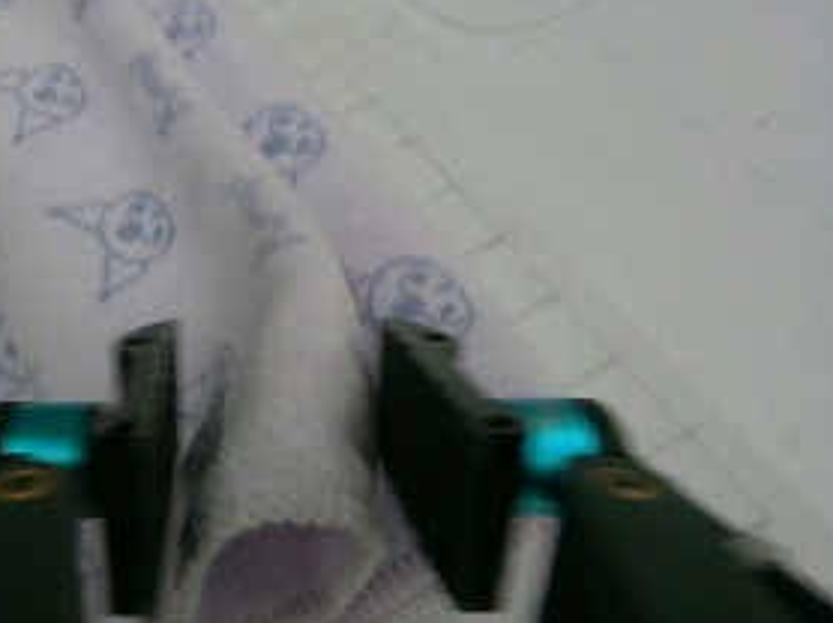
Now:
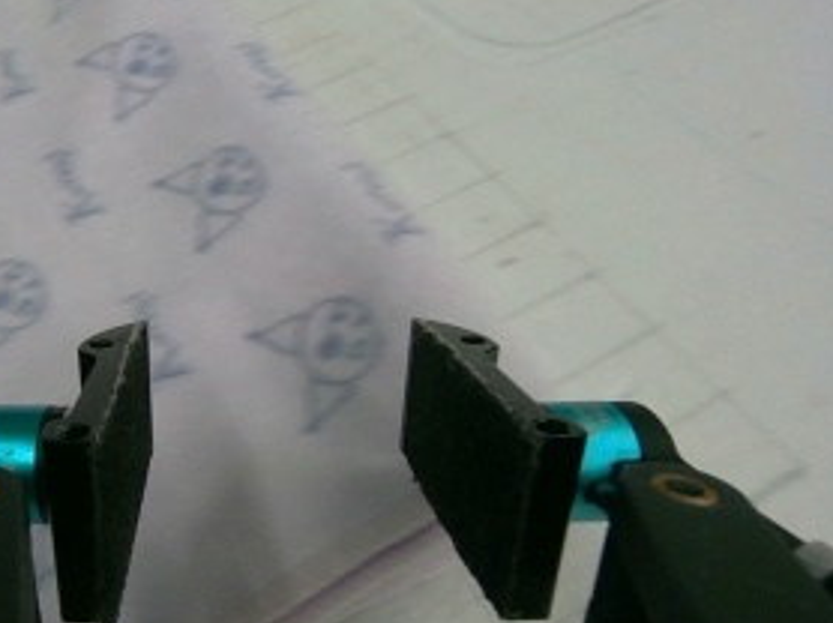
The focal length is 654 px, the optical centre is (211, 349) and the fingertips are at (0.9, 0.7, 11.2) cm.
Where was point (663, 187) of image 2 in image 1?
[647, 189]
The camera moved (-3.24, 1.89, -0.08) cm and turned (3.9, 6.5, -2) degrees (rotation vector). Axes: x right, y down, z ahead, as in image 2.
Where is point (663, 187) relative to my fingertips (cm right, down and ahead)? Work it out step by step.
Same point in image 1: (647, 189)
Lens distortion: small
Without the rotation = (647, 189) rotated by (-3.9, -6.5, 2) degrees = (546, 257)
Parallax in x = 546 − 663 = -117 px
Pixels from centre = 546 − 211 = 335 px
Depth = (focal length × move right − pixels from centre × move ahead) ÷ parallax = (654 × (-3.24) − 335 × (-0.08)) ÷ (-117) = (-2118.96 − (-26.8)) ÷ (-117) = -2092.16 ÷ (-117) = 17.9 cm
Right of the camera = (x − centre x) × depth ÷ focal length = (663 − 211) × 17.9 ÷ 654 = 12.4 cm
Down from the camera = (y − centre y) × depth ÷ focal length = (187 − 349) × 17.9 ÷ 654 = -4.4 cm
Offset = (right, down, depth) − fingertips = (12.4, -4.4, 17.9) − (0.9, 0.7, 11.2) = (11.5, -5.1, 6.7) cm
Between the fingers? no
